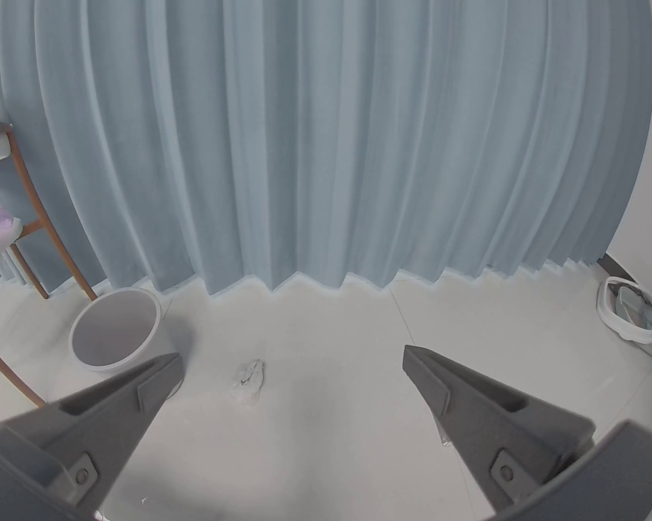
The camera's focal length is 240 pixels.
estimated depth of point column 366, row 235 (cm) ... 72
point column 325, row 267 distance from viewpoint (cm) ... 77
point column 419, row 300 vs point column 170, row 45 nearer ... point column 170, row 45
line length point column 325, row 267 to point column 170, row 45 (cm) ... 72
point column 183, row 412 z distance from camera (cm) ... 48
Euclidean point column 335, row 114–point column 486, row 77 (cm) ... 39
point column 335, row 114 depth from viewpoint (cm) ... 49
